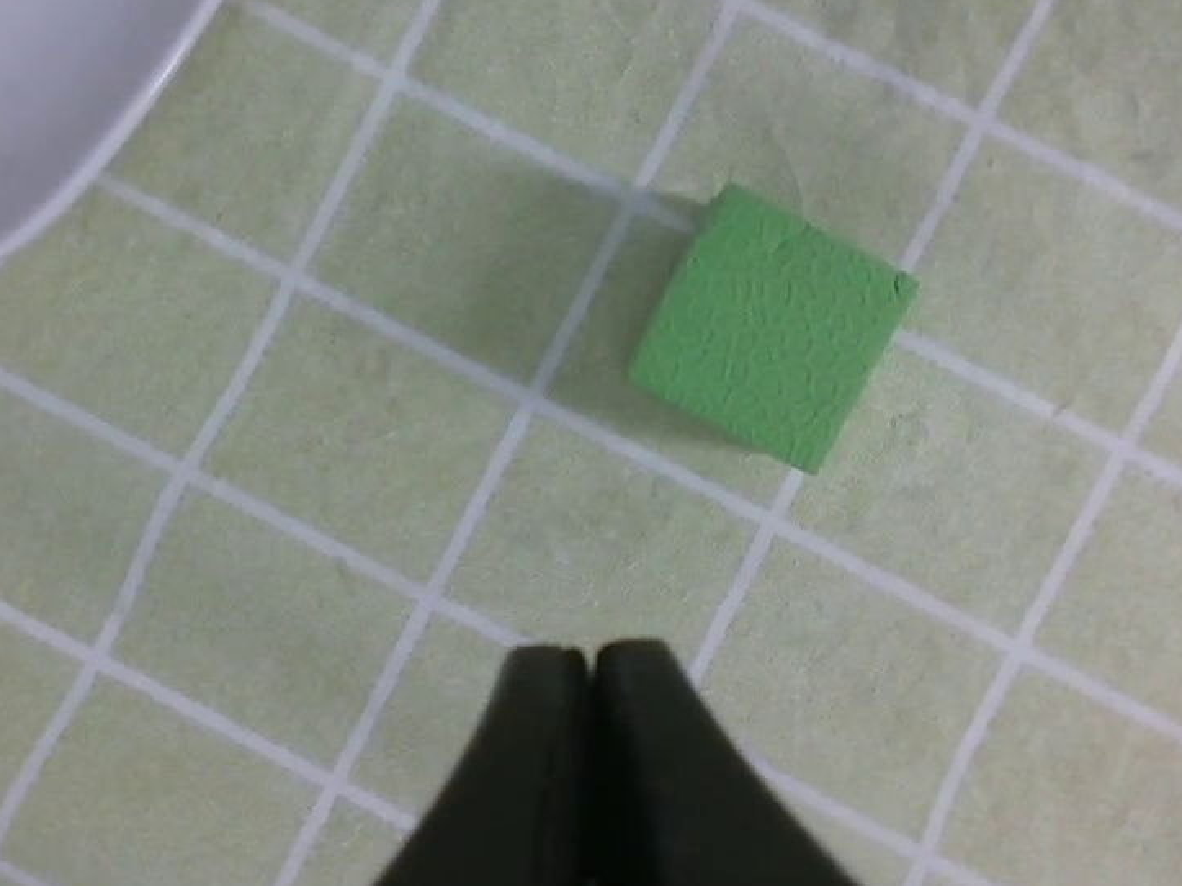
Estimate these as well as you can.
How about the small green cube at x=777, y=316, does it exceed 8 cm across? no
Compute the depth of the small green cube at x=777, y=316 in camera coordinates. Looks like 232 mm.
